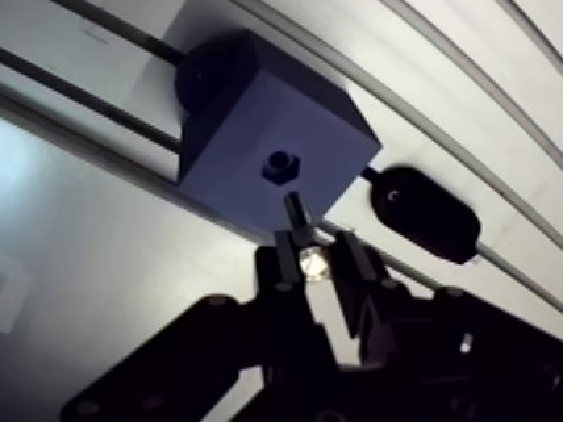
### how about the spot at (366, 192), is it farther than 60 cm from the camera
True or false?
false

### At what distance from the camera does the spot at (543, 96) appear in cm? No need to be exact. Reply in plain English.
The camera is separated from the spot at (543, 96) by 32 cm.

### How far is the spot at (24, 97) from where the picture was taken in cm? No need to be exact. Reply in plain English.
The camera's distance to the spot at (24, 97) comes out to 28 cm.

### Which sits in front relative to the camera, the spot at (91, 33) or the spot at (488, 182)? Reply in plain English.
Comparing how far the spot at (91, 33) and the spot at (488, 182) are from the camera, the nearer is the spot at (91, 33).

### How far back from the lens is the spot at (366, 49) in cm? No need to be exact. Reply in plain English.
The depth of the spot at (366, 49) is 29 cm.

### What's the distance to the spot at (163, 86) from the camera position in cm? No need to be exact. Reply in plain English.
The camera is separated from the spot at (163, 86) by 28 cm.

